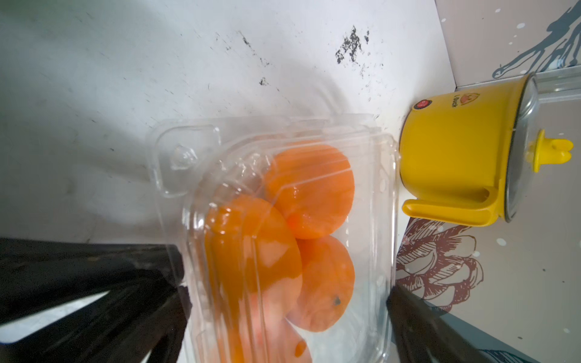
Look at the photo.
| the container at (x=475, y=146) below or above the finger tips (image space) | Above. |
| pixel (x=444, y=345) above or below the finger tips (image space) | Below. |
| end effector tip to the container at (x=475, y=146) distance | 26.7 centimetres. |
